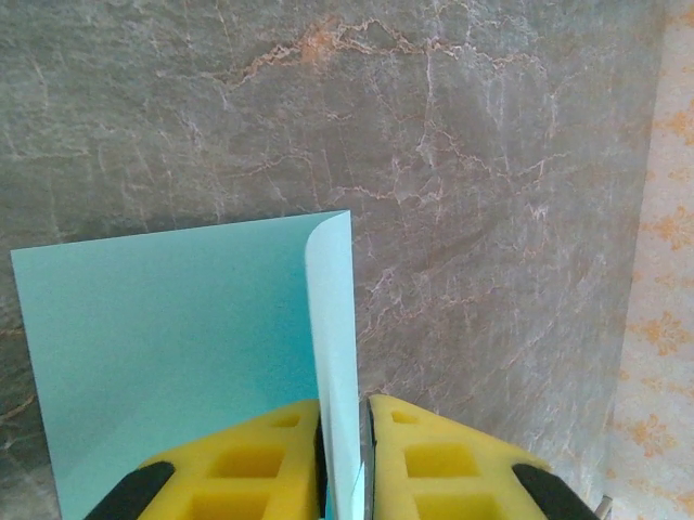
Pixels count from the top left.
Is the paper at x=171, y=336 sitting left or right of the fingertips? Left.
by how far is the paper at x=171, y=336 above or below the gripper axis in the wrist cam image 1.1 cm up.
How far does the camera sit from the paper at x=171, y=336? 10.3 cm.
